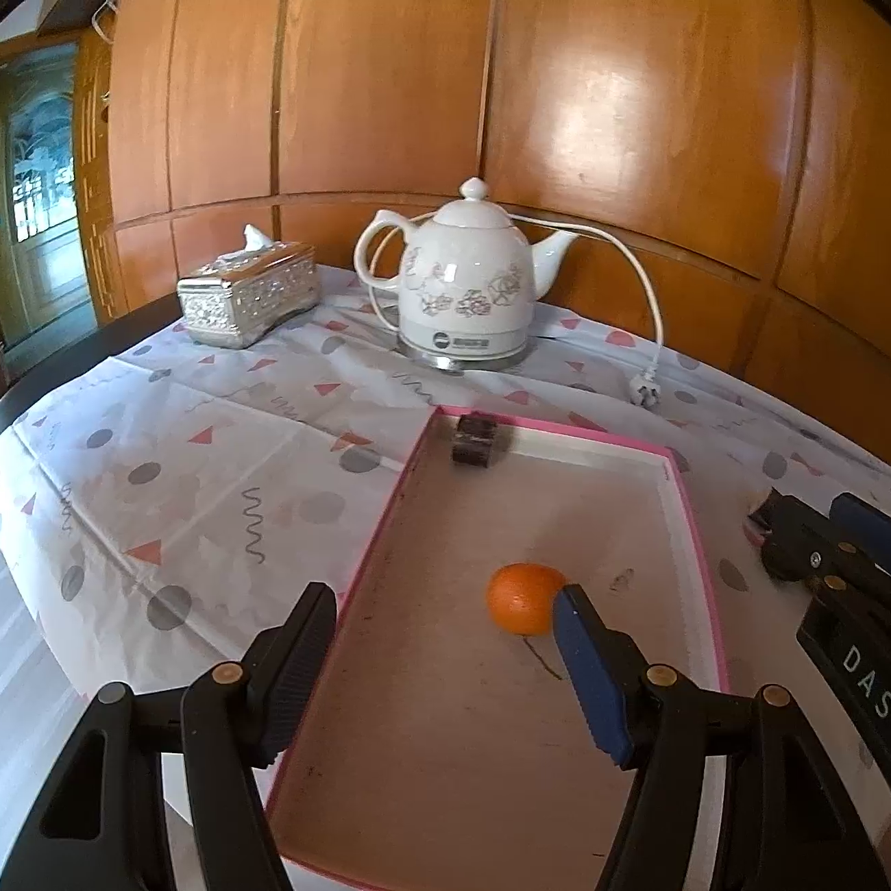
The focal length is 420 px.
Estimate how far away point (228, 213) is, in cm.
62.8
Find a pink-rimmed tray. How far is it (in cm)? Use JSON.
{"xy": [444, 762], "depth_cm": 15.3}
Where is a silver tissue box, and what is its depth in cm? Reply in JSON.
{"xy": [231, 301], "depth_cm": 41.4}
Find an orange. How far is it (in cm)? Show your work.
Pixel: (520, 595)
Edges: (510, 632), (534, 564)
Span in the image = sqrt((534 - 510)**2 + (632 - 564)**2) = 72 px
Actual span ~ 3.4 cm
Distance = focal length * actual span / span in the image = 420 * 3.4 / 72 = 19.8 cm
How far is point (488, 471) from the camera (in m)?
0.301
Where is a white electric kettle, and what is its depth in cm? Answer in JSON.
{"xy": [471, 283], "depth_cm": 36.6}
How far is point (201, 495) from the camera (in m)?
0.269
